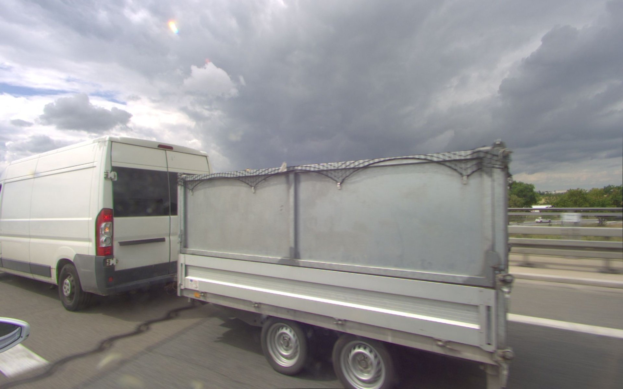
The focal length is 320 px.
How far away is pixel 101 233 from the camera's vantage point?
4.09 m

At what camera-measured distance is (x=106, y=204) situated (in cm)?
405

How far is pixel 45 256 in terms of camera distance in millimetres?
4939

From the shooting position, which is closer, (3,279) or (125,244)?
(125,244)

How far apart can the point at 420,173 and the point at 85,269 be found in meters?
4.79

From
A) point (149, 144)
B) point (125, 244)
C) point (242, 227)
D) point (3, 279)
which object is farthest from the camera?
point (3, 279)

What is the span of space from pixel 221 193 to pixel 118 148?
6.37 feet

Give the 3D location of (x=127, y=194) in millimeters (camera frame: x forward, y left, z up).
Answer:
(3851, 2226, 72)

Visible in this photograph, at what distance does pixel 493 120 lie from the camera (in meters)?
1.89

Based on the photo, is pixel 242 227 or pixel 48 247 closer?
pixel 242 227

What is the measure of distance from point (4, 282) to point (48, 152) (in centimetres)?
307

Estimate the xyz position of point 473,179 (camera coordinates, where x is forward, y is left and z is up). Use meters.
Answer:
(1.98, -1.00, 0.13)

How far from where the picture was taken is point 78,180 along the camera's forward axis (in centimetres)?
454

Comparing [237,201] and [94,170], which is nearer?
[237,201]

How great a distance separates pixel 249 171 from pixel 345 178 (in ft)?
3.15

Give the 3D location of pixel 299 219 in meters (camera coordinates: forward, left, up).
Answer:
(2.63, 0.10, -0.16)

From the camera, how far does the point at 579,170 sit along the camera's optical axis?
5.56 feet

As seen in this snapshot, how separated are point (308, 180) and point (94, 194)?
3291mm

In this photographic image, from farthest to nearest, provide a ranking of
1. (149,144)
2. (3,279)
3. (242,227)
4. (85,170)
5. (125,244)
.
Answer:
1. (3,279)
2. (85,170)
3. (149,144)
4. (125,244)
5. (242,227)

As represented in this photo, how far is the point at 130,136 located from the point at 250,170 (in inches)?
82.1

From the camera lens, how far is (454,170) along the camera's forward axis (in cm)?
205

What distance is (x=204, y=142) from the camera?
16.2 feet

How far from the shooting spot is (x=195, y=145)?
188 inches
